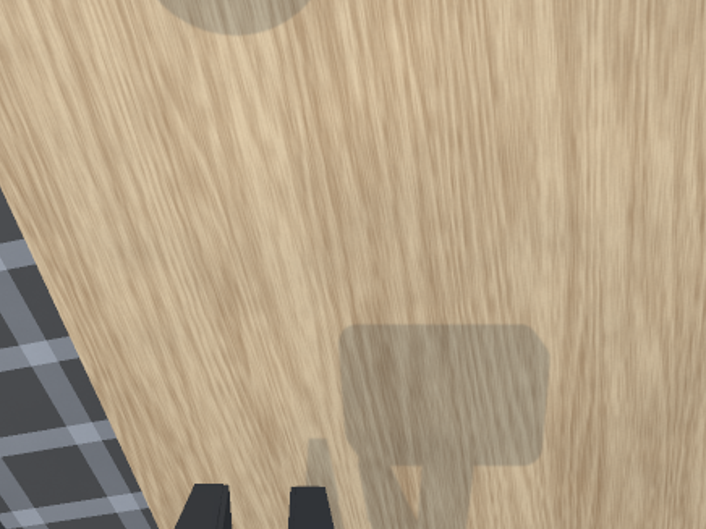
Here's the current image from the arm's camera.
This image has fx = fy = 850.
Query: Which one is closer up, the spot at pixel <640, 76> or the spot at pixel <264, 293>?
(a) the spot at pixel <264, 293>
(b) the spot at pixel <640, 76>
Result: b
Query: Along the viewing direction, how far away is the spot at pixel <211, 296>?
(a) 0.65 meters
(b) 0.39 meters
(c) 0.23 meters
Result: c
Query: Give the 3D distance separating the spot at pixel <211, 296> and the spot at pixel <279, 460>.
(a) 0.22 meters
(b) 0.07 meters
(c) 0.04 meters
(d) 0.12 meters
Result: b
